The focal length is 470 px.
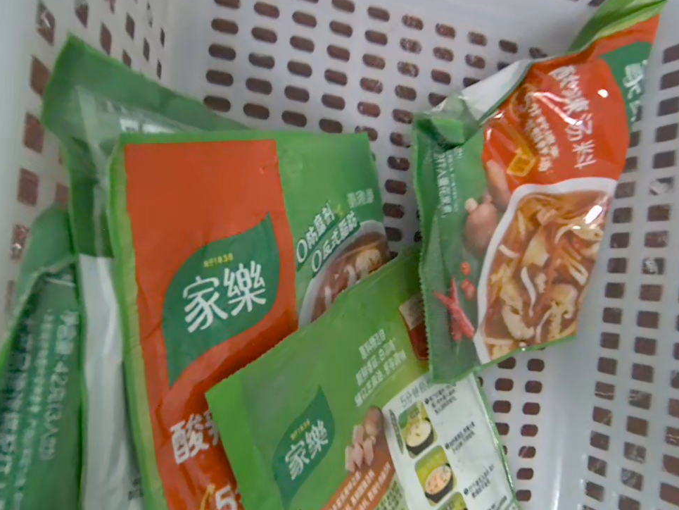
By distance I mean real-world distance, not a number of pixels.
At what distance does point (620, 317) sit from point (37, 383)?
0.748 feet

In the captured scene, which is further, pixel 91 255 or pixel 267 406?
pixel 267 406

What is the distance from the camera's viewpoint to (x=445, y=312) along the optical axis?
0.191 meters

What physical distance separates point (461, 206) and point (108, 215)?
0.142m

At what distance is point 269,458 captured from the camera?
12.6 cm

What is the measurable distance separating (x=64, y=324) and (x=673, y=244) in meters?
0.226

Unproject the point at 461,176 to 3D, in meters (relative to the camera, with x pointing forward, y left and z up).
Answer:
(0.200, -0.047, 0.029)

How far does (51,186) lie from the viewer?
0.094 metres

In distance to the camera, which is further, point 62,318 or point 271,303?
point 271,303

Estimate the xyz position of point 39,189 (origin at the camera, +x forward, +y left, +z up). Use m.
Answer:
(0.091, 0.062, 0.012)

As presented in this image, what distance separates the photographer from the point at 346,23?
206mm

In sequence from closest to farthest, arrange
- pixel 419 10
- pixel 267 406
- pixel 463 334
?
pixel 267 406 < pixel 463 334 < pixel 419 10

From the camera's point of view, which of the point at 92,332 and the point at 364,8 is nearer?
the point at 92,332

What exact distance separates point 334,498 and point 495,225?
0.120 meters

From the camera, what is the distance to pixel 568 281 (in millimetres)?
223

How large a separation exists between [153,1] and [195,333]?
0.360 feet

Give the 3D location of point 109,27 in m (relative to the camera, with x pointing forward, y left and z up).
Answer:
(0.127, 0.064, 0.058)

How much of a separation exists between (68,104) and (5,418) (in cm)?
6.0

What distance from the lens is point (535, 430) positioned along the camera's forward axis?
0.234 m

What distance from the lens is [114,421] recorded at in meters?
0.093

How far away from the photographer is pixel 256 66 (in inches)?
7.57

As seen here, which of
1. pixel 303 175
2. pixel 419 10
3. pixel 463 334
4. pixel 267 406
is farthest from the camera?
pixel 419 10

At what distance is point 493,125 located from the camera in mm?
203
